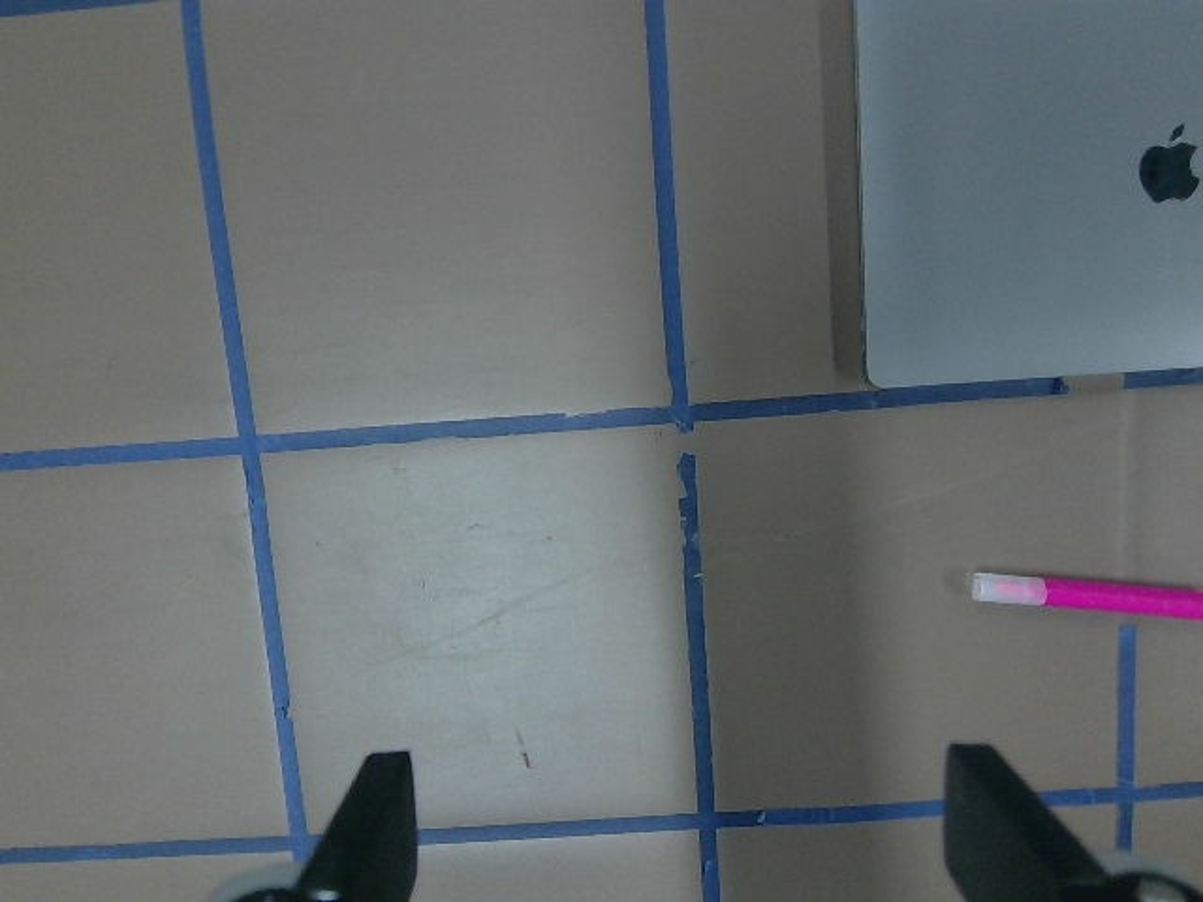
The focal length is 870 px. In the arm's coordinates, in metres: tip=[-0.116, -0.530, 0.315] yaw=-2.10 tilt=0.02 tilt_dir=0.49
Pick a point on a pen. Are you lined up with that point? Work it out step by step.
Pen: pixel (1093, 596)
Going straight down, the gripper lands at: (644, 498)
Offset right in the picture ~ 0.244 m
Offset up in the picture ~ -0.057 m
Picture right, in the arm's axes = (cos(yaw), sin(yaw)) = (cos(-2.10), sin(-2.10)) = (-0.505, -0.863)
Picture up, in the arm's axes = (-sin(yaw), cos(yaw)) = (0.863, -0.505)
Move = offset right * picture right + offset up * picture up = 0.244 * (-0.505, -0.863) + (-0.057) * (0.863, -0.505) = (-0.172, -0.182) m
New position = tip + move = (-0.116, -0.530) + (-0.172, -0.182) = (-0.288, -0.712) m
Length of the move = sqrt((-0.172)**2 + (-0.182)**2) = 0.250 m
Lined up (within 0.02 m)? 0.250 >= 0.02, so no
